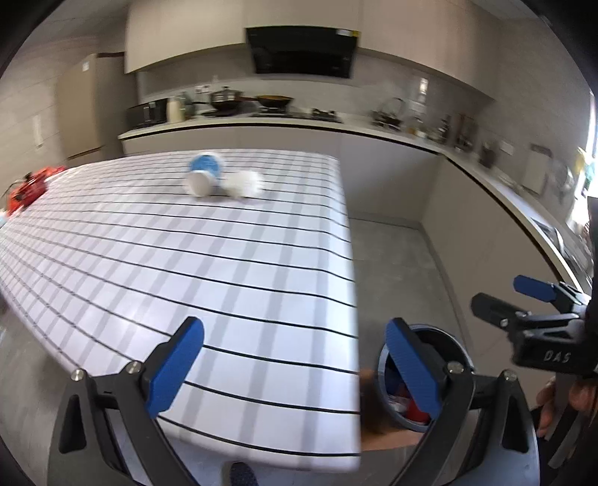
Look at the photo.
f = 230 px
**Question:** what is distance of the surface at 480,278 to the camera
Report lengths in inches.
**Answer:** roughly 38.6 inches

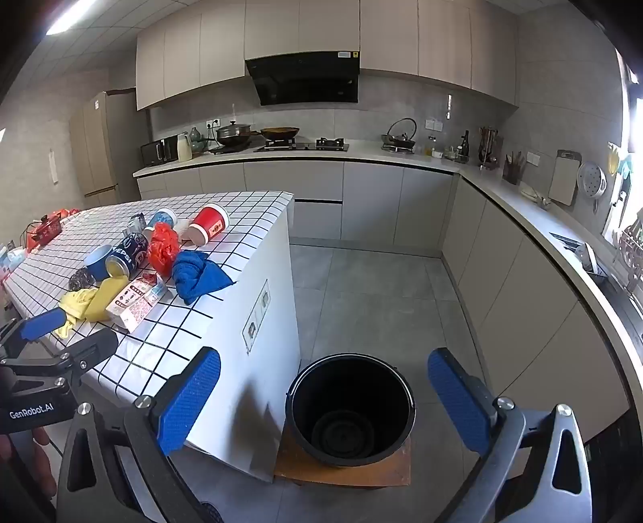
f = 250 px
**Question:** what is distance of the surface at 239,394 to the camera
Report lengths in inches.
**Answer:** roughly 19.0 inches

